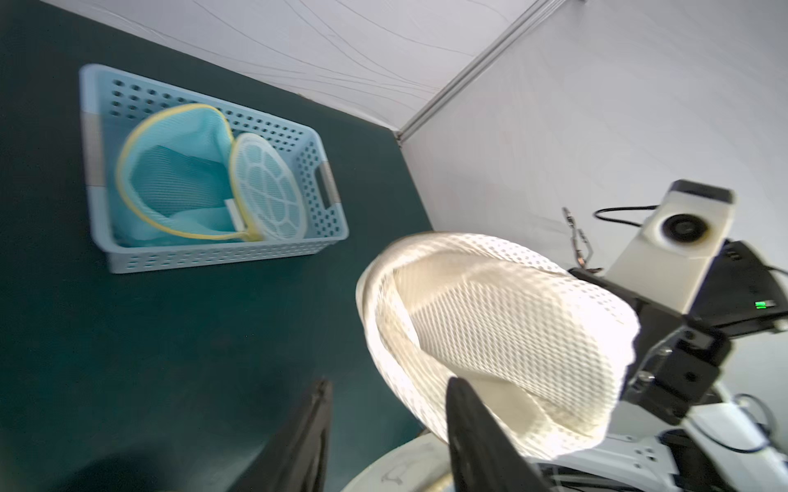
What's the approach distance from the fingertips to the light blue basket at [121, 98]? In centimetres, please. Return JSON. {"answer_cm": 30}
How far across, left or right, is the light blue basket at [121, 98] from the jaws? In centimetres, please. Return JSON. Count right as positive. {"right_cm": -32}
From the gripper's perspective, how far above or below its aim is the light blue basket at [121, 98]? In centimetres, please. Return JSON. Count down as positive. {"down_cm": -8}
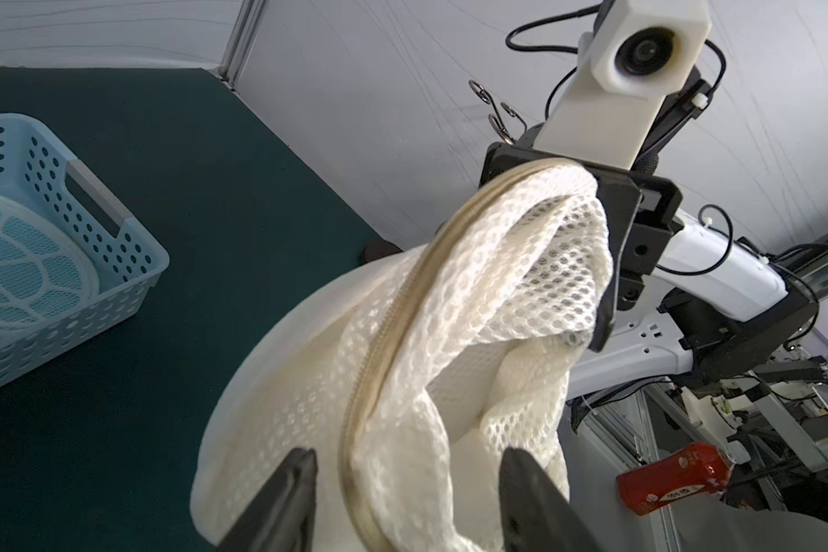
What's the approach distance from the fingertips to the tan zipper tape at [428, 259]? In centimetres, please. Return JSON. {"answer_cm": 3}
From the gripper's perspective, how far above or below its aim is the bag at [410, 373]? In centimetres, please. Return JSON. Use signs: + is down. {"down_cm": -2}
